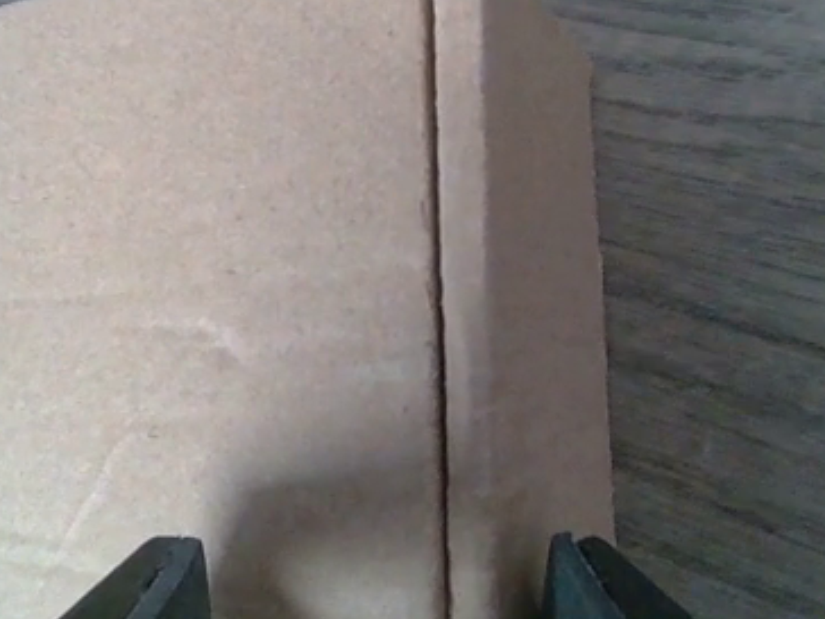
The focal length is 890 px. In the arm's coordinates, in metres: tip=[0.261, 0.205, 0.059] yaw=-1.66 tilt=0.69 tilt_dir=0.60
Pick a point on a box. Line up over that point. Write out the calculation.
Box: pixel (207, 246)
Going straight down, the gripper lands at: (375, 589)
Gap right in the image ≈ -0.018 m
Gap up in the image ≈ 0.038 m
Image right, in the arm's axes = (cos(yaw), sin(yaw)) = (cos(-1.66), sin(-1.66)) = (-0.089, -0.996)
Image up, in the arm's axes = (-sin(yaw), cos(yaw)) = (0.996, -0.089)
Move = gap right × image right + gap up × image up = -0.018 × (-0.089, -0.996) + 0.038 × (0.996, -0.089) = (0.039, 0.015) m
Goal = tip + move = (0.261, 0.205) + (0.039, 0.015) = (0.300, 0.220) m
Distance to move = √(0.039² + 0.015²) = 0.042 m
Already lined up (within 0.02 m)? 0.042 ≥ 0.02, so no
